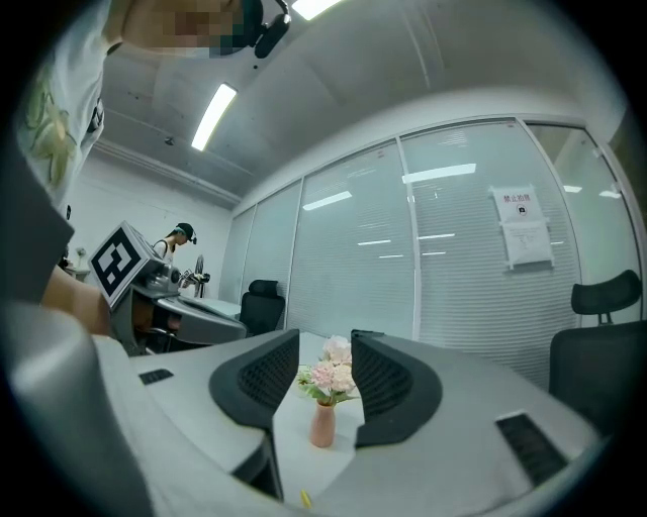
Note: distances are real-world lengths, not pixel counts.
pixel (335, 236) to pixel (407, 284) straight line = 0.67 m
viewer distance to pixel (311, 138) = 1.90 m
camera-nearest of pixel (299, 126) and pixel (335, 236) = pixel (335, 236)
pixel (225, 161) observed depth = 2.15 m
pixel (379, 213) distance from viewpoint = 1.06 m
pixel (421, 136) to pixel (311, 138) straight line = 1.55 m
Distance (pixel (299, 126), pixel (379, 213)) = 2.30 m
